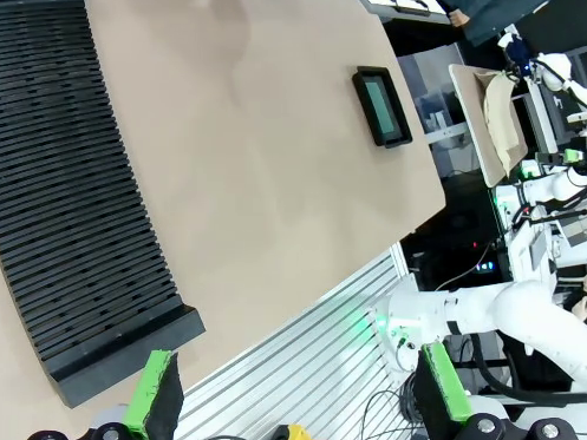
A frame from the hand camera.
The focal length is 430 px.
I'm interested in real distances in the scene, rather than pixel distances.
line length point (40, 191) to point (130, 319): 16.6 centimetres
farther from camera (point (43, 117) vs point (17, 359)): point (43, 117)
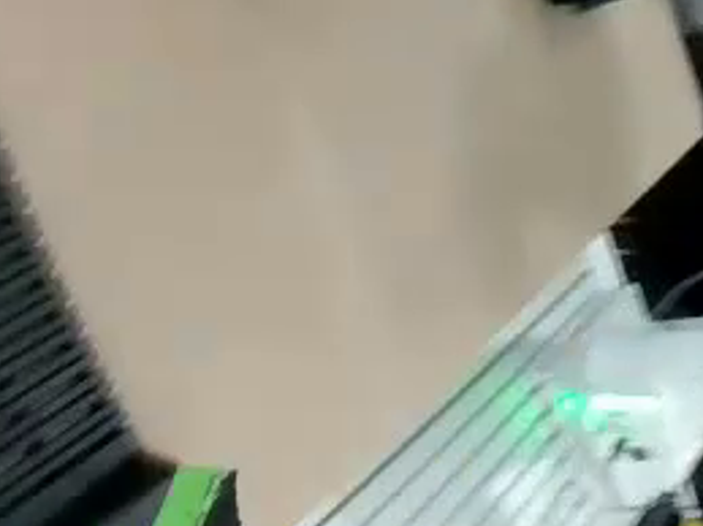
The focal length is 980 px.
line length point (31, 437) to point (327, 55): 32.7 centimetres
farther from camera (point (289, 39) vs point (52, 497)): point (289, 39)
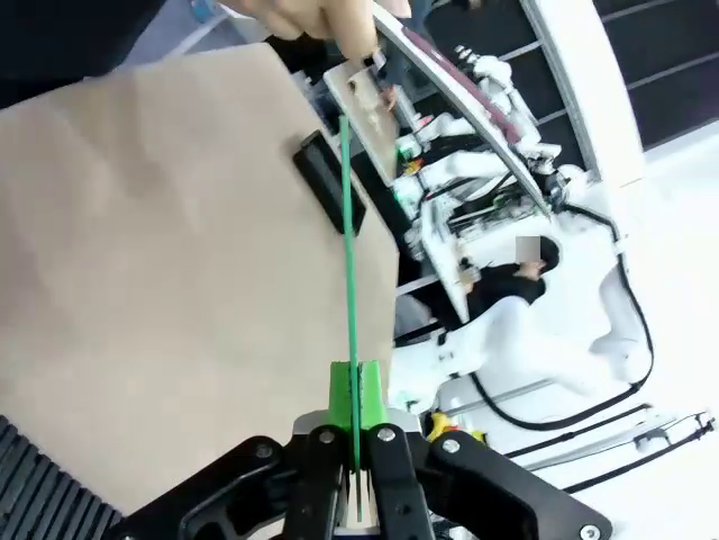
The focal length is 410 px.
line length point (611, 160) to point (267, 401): 513.4 centimetres
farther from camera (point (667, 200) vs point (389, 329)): point (667, 200)
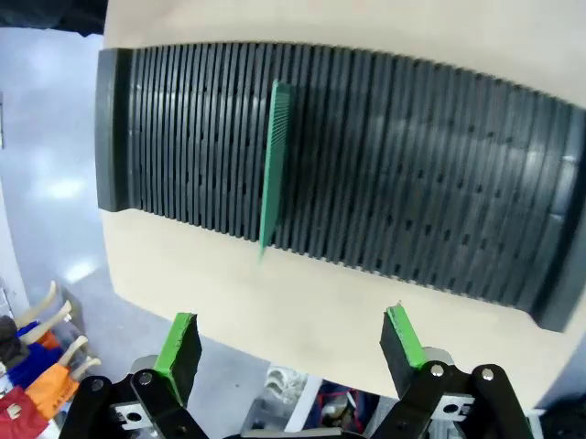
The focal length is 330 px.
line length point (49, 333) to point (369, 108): 324.2 centimetres
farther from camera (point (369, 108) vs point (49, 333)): point (49, 333)
